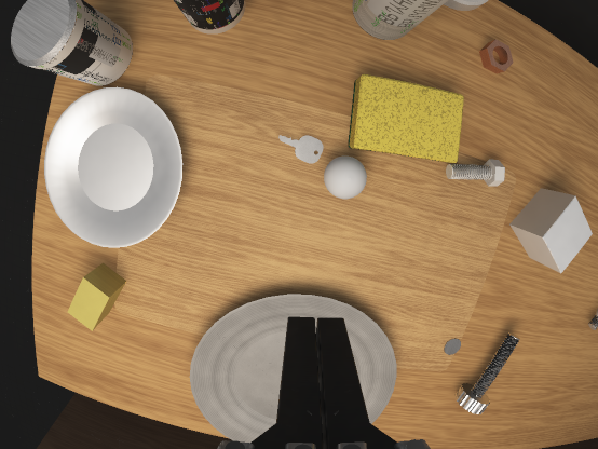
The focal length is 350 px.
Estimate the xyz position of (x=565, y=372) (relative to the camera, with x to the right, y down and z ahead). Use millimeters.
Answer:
(438, 243, 432)

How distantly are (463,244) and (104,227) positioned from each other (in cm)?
38.6

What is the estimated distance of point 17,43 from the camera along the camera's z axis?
18.3 centimetres

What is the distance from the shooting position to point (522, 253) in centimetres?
37.6

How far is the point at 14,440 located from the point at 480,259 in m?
2.236

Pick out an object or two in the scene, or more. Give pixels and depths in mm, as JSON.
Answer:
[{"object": "sponge", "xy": [405, 119], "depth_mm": 305}, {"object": "ball", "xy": [344, 177], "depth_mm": 303}, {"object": "key", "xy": [304, 148], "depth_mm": 331}, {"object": "plate", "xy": [113, 167], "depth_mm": 322}, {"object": "bolt", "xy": [484, 172], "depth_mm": 330}, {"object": "block", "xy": [96, 296], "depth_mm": 306}]

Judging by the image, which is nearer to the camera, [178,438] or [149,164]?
[149,164]

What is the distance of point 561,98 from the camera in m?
0.337

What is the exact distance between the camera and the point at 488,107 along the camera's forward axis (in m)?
0.336

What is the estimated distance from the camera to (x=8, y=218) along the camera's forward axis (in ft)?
3.223

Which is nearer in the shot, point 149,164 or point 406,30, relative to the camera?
point 406,30

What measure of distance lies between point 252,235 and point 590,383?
2.152ft

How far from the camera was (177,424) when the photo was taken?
0.400 m

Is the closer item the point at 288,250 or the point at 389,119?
the point at 389,119

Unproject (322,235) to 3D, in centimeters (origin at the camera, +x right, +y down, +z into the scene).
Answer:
(2.3, 1.1, 35.4)

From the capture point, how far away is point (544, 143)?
34.8 cm

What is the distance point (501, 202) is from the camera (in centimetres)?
35.9

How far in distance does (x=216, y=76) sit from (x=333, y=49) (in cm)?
11.6
